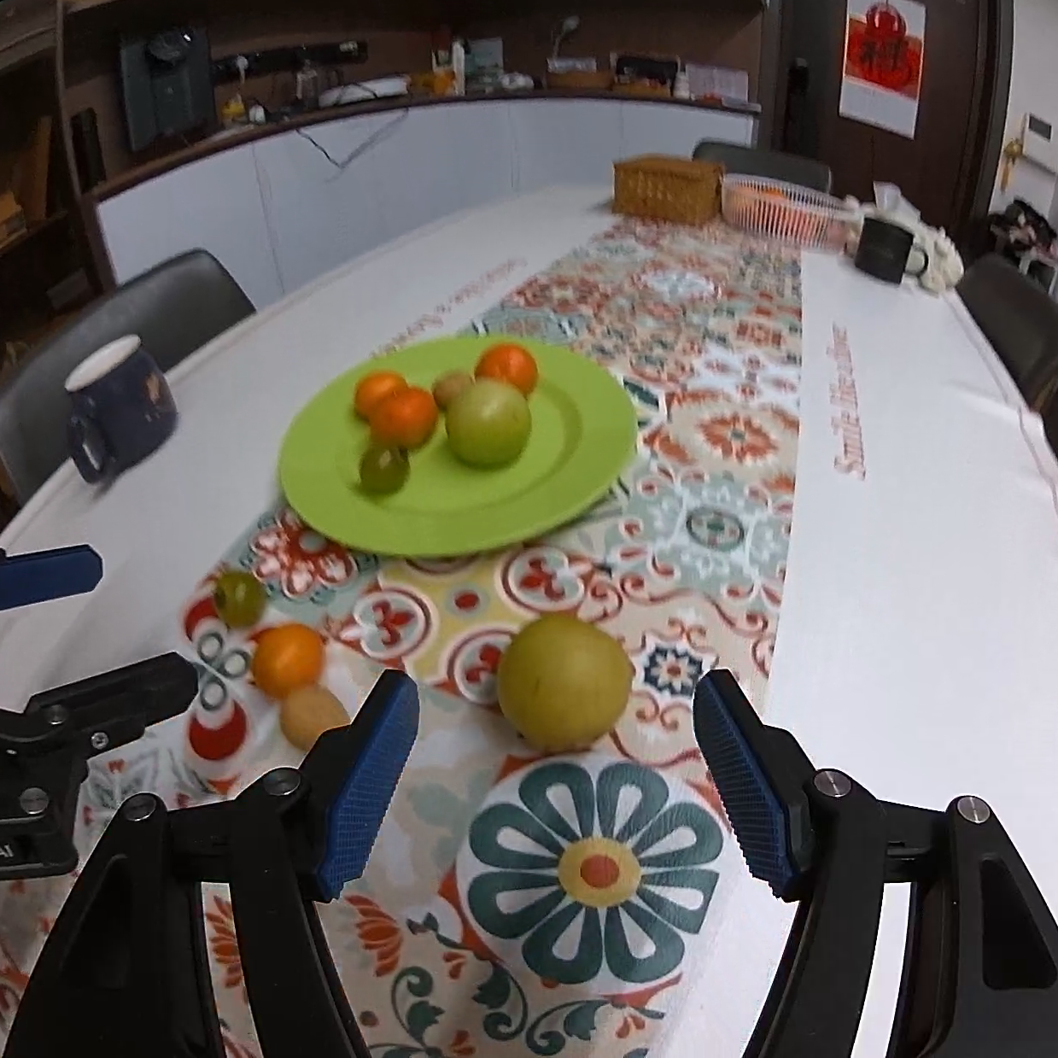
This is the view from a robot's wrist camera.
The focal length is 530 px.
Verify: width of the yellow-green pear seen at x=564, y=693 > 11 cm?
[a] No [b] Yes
[a] No
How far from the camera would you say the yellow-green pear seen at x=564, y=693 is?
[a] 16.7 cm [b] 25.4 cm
[a] 16.7 cm
